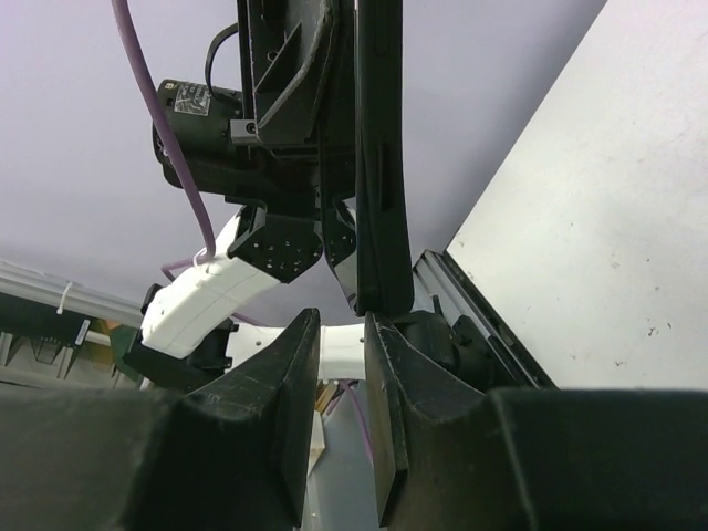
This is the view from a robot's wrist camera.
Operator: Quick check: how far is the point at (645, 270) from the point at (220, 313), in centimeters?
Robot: 41.9 cm
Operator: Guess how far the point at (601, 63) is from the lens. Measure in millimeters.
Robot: 569 mm
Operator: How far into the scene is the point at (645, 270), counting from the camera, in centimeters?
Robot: 42.6 cm
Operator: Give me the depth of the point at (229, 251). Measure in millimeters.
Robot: 346 mm
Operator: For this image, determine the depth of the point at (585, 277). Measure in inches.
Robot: 19.1 in
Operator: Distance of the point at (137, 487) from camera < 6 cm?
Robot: yes
